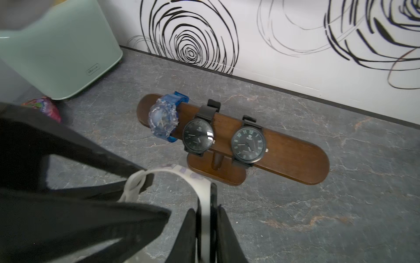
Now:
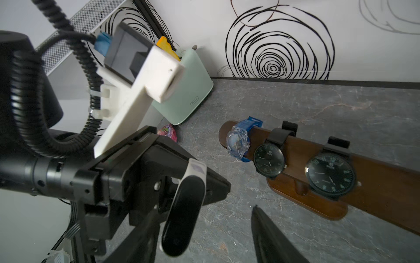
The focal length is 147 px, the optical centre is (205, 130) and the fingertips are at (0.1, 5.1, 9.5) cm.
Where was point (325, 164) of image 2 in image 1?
[245, 136]
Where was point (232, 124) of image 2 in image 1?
[156, 97]
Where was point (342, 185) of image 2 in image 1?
[256, 152]
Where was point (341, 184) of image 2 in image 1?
[256, 152]
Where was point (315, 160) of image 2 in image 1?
[238, 134]
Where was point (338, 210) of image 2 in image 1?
[241, 177]
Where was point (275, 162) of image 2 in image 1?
[204, 138]
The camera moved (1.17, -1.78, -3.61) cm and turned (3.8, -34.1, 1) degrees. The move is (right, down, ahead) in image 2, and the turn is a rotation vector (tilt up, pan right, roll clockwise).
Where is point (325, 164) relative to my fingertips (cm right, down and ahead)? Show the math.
Same point in image 1: (245, 136)
Lens distortion: small
Corrected for the turn = (245, 136) rotated by (-3.8, 34.1, -1) degrees = (377, 149)
Parallax in x = 377 − 325 = 52 px
Pixels from centre = 377 − 205 = 172 px
Depth = (focal length × move right − pixels from centre × move ahead) / parallax = (147 × 1.17 − 172 × (-3.61)) / 52 = (171.99 − (-620.92)) / 52 = 792.91 / 52 = 15.2 cm
Right of the camera ≈ 12.4 cm
Down from the camera ≈ 3.2 cm
From the fingertips = (right, down, depth) − fingertips = (12.4, 3.2, 15.2) − (0.1, 5.1, 9.5) = (12.3, -1.9, 5.7) cm
Would closing now pinch that exact spot? no
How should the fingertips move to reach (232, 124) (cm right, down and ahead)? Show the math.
Same point in image 1: (156, 97)
Lens distortion: small, but non-square pixels can throw off triangulation
Depth by eye ≈ 24.5 cm
Right of the camera = (x − centre x) × depth / focal length = (232 − 205) × 24.5 / 147 = 4.5 cm
Down from the camera = (y − centre y) × depth / focal length = (124 − 130) × 24.5 / 147 = -1.0 cm
From the fingertips = (right, down, depth) − fingertips = (4.5, -1.0, 24.5) − (0.1, 5.1, 9.5) = (4.4, -6.1, 15.0) cm
Would closing now pinch that exact spot? no
